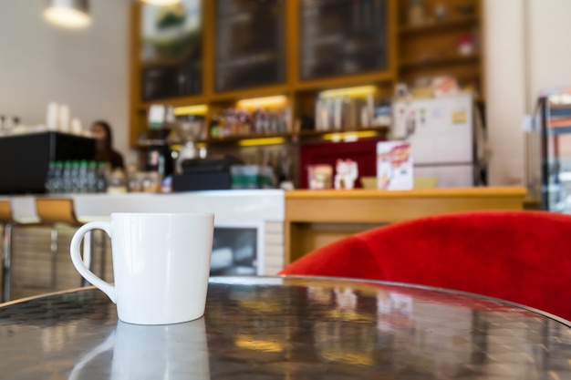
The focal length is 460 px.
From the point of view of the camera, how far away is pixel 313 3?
177 inches

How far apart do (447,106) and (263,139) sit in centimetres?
216

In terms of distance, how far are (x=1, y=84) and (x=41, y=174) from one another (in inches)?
52.8

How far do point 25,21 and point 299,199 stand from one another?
3.61 meters

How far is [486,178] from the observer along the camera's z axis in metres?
3.85

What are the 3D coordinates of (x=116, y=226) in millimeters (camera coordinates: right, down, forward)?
(-177, 38, 477)

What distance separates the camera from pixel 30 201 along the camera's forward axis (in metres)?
3.04

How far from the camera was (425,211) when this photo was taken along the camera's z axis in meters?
2.06

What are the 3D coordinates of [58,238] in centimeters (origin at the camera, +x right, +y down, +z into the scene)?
(-158, 34, 319)

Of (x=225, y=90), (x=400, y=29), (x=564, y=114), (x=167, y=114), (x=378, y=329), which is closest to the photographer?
(x=378, y=329)

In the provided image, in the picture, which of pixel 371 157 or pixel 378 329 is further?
pixel 371 157

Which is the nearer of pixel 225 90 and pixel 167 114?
pixel 167 114

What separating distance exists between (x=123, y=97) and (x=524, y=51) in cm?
426

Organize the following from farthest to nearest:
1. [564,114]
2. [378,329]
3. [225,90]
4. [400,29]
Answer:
1. [225,90]
2. [400,29]
3. [564,114]
4. [378,329]

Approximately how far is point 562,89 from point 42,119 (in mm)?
4305

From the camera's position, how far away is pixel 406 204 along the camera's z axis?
210cm

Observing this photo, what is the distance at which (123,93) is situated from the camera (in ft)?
17.9

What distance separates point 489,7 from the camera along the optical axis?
13.0ft

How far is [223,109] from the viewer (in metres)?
5.12

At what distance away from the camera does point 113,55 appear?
5355 mm

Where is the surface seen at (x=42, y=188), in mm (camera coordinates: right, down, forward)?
(-1802, -14, 3383)

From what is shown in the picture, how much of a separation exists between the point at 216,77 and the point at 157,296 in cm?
476

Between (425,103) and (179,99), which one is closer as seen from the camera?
(425,103)
